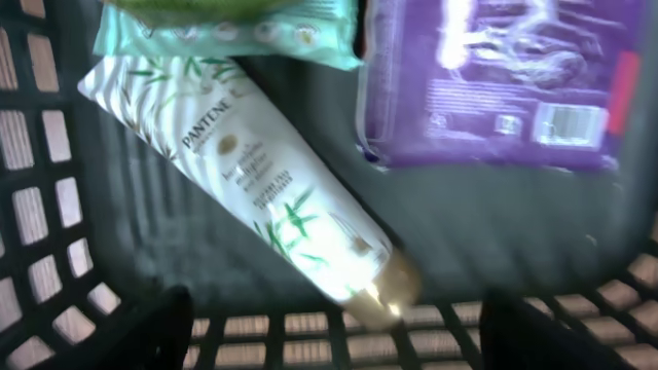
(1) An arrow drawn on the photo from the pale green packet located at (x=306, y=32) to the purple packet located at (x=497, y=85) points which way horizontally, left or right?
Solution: Right
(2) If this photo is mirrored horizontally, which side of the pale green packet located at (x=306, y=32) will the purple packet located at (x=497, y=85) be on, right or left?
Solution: Left
